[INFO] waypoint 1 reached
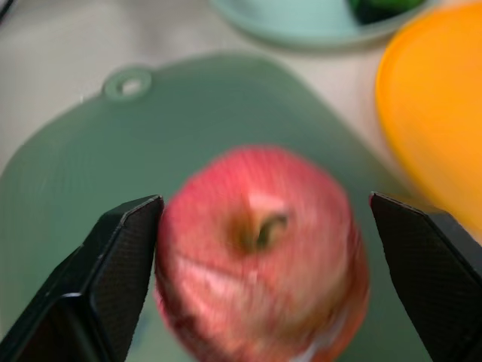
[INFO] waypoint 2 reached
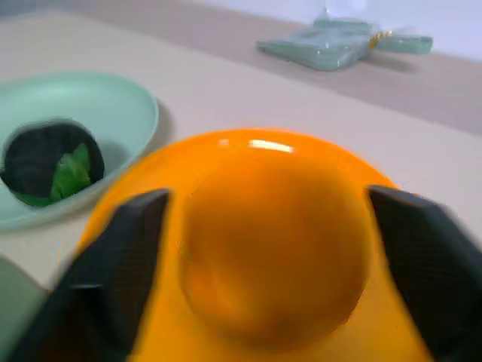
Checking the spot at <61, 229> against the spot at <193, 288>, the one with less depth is the spot at <193, 288>.
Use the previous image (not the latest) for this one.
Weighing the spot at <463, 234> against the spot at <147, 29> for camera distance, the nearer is the spot at <463, 234>.
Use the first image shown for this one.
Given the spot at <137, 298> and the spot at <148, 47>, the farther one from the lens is the spot at <148, 47>.
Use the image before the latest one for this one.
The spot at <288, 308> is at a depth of 2.9 inches.
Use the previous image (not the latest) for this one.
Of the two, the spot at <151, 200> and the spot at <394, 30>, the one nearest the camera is the spot at <151, 200>.
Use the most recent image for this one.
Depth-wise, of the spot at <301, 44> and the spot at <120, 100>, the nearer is the spot at <120, 100>.
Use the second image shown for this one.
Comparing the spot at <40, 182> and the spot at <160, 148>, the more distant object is the spot at <160, 148>.
